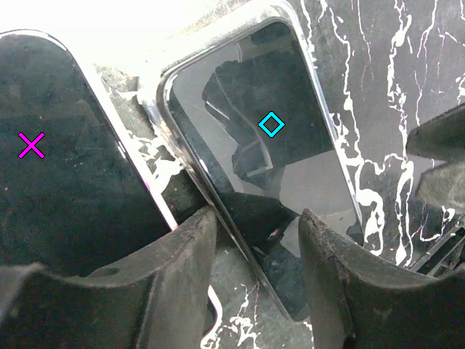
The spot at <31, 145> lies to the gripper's left.
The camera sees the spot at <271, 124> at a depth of 14.2 cm.
